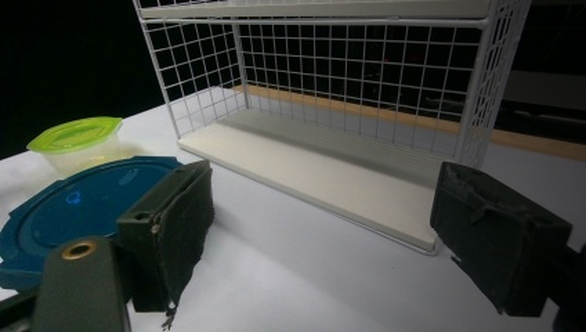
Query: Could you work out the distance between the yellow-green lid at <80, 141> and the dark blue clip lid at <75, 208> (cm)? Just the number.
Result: 17.2
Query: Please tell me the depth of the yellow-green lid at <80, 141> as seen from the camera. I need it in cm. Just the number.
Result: 38.3
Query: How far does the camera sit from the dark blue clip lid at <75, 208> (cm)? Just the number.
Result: 25.2
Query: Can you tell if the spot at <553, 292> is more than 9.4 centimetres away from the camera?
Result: Nope
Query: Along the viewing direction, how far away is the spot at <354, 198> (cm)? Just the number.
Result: 31.4
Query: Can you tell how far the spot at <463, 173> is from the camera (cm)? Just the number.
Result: 8.5
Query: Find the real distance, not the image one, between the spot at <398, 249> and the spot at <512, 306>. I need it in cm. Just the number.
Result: 21.0
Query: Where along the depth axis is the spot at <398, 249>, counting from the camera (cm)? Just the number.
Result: 26.9
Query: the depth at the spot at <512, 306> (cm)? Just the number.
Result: 6.8
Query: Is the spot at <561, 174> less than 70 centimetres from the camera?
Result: Yep
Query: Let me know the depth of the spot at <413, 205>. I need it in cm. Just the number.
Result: 29.6
